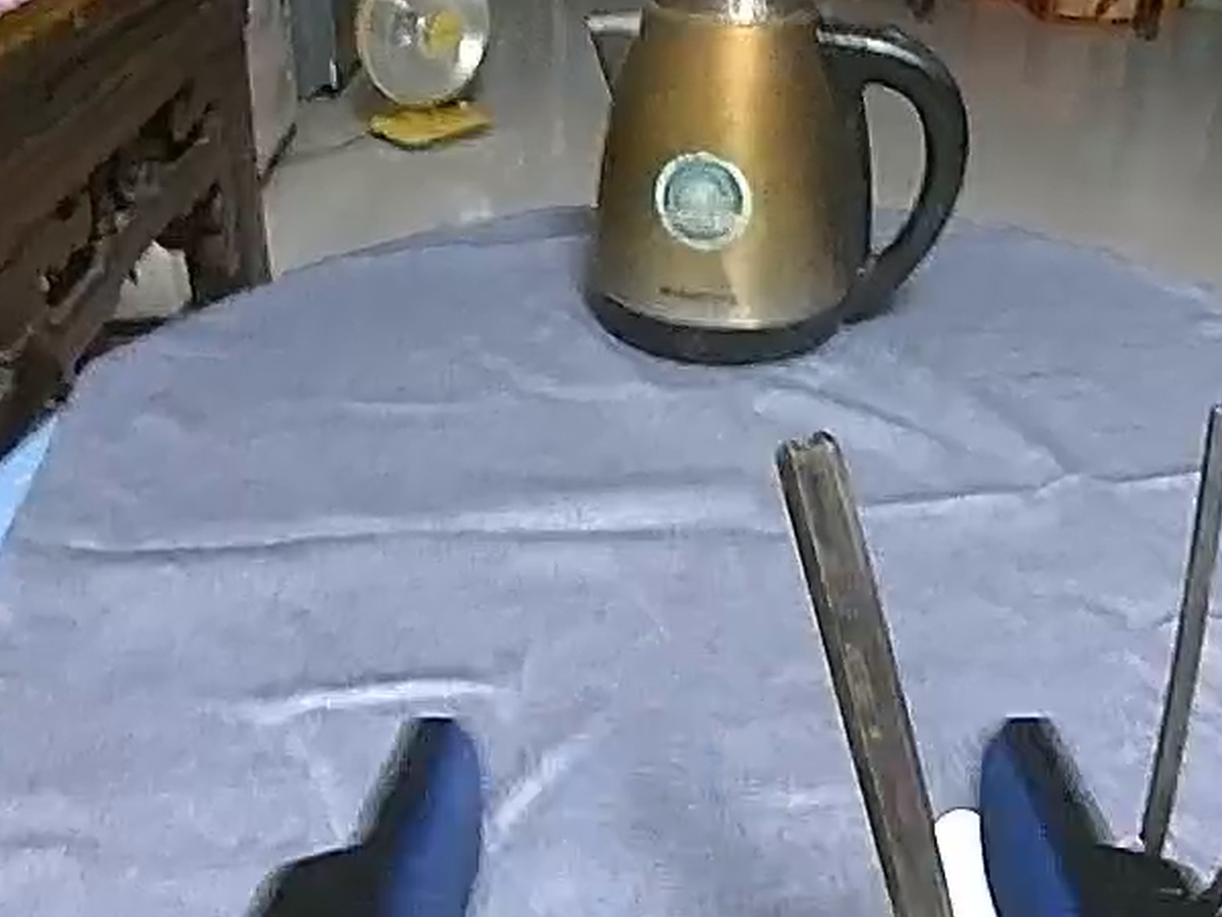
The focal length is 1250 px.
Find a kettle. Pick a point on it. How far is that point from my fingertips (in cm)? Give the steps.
Where the fingertips would meet: at (716, 755), depth: about 13.1 cm
Kettle: at (726, 249), depth: about 68.9 cm
Forward = object depth - fingertip depth = 68.9 - 13.1 = 55.8 cm
Right of the fingertips: about 0.4 cm
Down from the fingertips: about -13.4 cm
Distance = sqrt(forward^2 + right^2 + down^2) = sqrt(55.8^2 + 0.4^2 + (-13.4)^2) = 57.4 cm
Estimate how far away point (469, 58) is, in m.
2.730
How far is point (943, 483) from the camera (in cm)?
62.9
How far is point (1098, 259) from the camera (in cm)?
88.8
